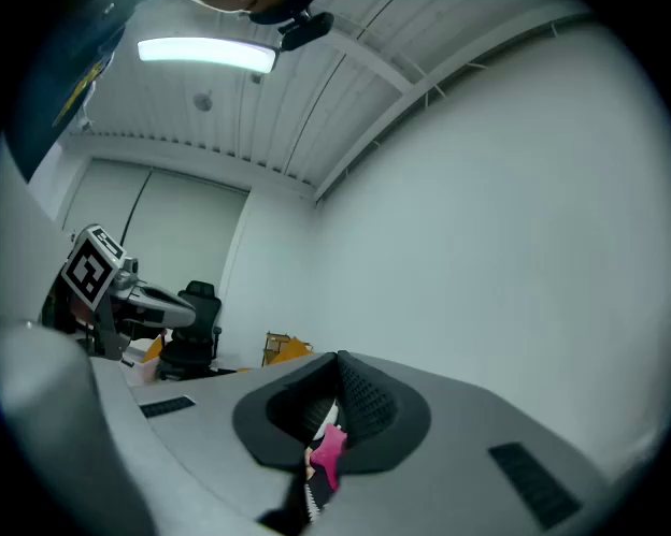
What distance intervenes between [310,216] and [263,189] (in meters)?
0.80

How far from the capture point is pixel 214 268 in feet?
6.26

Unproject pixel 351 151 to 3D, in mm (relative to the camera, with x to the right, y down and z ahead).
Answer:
(159, -1187, 1456)

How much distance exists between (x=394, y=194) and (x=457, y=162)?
0.49m

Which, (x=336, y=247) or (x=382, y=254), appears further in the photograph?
(x=336, y=247)

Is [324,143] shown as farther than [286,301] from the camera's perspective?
No

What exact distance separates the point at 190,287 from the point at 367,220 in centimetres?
209.7

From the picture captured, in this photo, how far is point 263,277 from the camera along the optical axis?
2090 millimetres

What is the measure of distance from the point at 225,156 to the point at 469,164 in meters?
2.68

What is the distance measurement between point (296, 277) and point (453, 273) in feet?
6.47

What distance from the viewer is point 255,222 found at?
2.08 meters

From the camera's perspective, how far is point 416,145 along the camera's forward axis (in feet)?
3.12

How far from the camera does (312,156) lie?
5.584 ft

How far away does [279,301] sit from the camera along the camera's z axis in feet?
7.07

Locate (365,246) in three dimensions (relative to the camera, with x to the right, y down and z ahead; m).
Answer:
(0.236, -0.172, 1.279)

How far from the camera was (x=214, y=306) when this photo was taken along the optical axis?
1.66 meters

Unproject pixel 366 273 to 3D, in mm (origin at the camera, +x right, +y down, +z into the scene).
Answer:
(229, 40, 1198)

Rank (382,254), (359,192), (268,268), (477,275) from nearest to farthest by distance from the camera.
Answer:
(477,275) < (382,254) < (359,192) < (268,268)

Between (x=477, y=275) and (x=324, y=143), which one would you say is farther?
(x=324, y=143)

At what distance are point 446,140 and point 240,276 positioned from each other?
2.45 meters

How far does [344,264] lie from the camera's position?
1.48 meters

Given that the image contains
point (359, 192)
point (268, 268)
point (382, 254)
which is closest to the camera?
point (382, 254)

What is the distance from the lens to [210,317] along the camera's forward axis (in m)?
1.61
